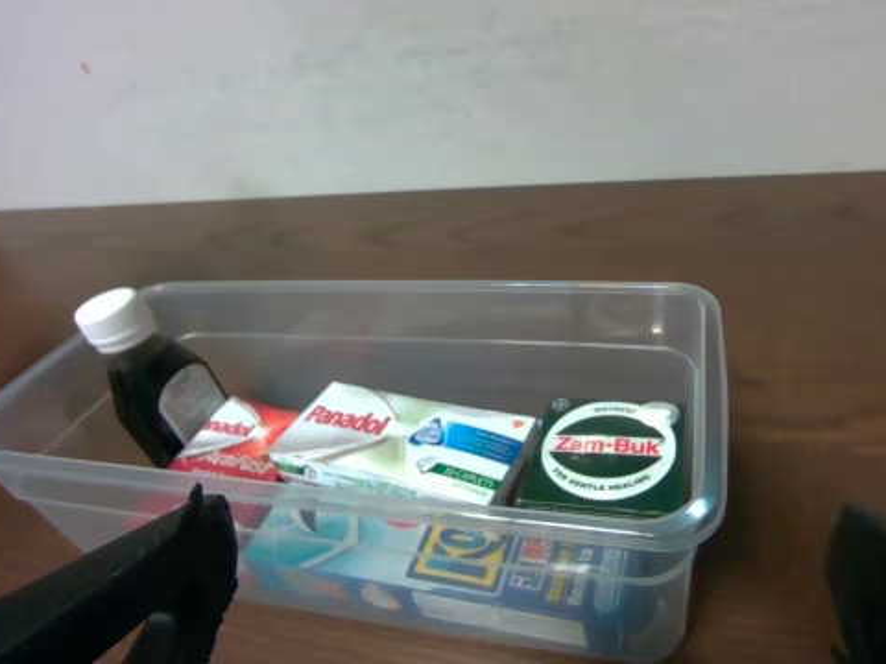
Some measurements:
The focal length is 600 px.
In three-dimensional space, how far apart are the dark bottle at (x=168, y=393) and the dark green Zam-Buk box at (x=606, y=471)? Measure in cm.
About 23.5 cm
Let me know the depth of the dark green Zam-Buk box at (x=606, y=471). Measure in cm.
About 24.0 cm
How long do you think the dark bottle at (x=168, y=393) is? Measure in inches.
About 3.3 in
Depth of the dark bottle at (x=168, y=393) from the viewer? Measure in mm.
About 315 mm
